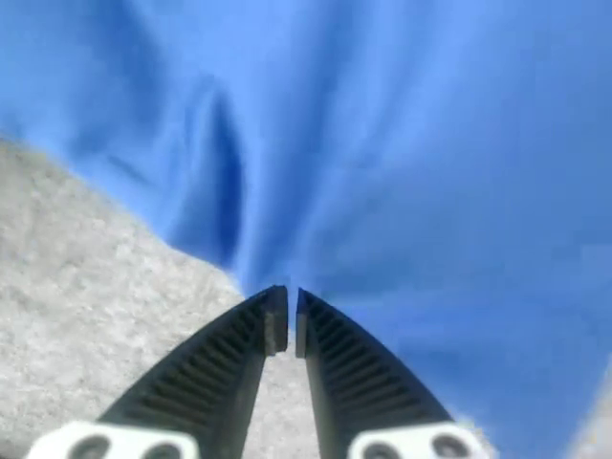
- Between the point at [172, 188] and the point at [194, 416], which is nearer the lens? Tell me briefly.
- The point at [194, 416], I think.
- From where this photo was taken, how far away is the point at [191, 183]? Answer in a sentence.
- I'd say 13.0 cm.
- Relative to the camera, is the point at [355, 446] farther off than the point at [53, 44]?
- No
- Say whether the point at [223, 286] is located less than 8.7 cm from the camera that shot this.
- No
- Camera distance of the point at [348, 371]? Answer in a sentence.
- The depth is 9.7 cm.
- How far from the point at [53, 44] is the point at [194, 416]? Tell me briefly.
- About 9.8 cm apart.
